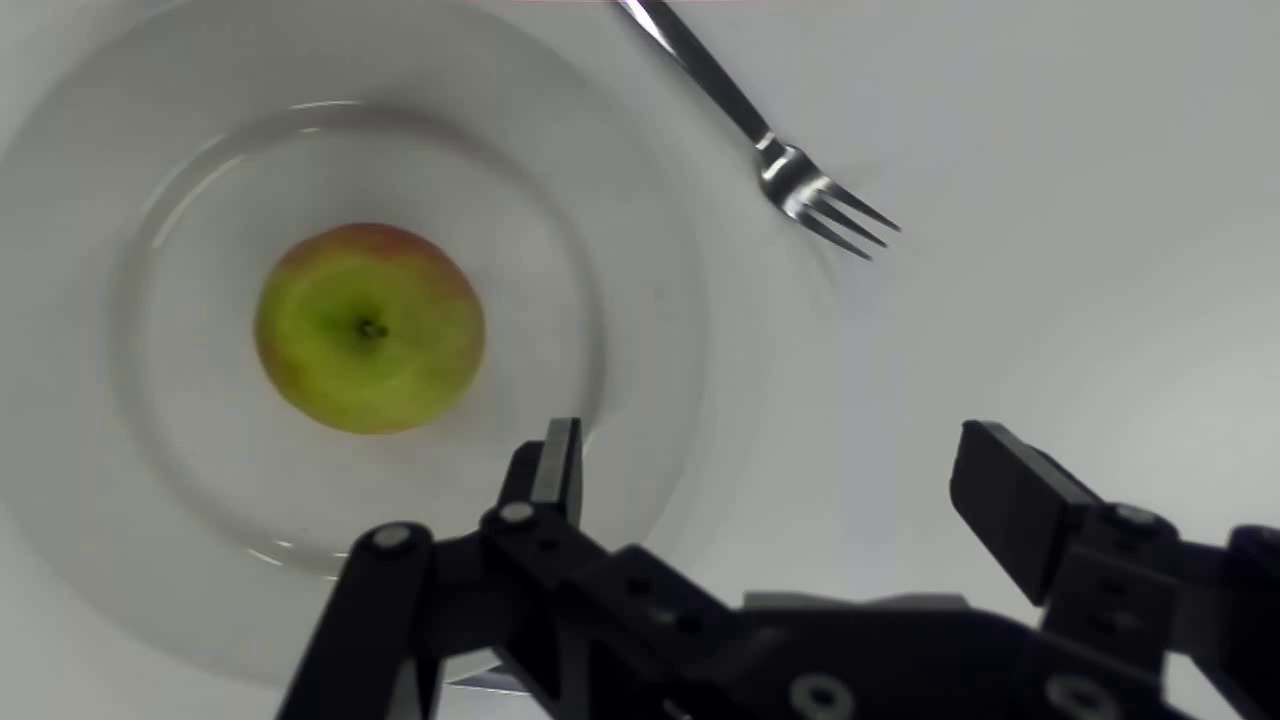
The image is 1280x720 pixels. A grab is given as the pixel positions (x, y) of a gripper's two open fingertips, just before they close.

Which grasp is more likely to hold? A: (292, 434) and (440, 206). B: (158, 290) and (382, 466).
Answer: A

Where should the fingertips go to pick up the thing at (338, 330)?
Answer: [[372, 194], [391, 460]]

